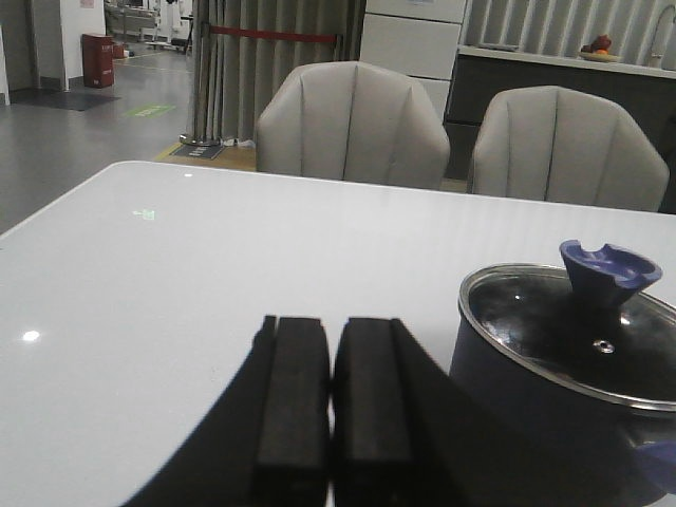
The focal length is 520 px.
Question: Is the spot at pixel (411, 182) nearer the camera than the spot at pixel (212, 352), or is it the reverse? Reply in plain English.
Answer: That's the spot at pixel (212, 352).

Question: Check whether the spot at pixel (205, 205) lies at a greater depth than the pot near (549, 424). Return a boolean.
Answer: true

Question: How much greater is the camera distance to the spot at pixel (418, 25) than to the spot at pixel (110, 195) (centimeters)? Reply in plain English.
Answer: Close to 222.5 cm.

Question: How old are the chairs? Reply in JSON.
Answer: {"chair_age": null, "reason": "can't tell from the photo"}

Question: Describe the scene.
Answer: A white table fills most of the view, with a dark lidded pot at its right side and black gripper fingers at the bottom edge. Two light-coloured chairs stand on the far side of the table. Behind them are a counter, a curtain and an open floor area with a red bin.

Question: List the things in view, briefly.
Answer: Table, pot with lid, two chairs, counter, curtain, red bin, gripper

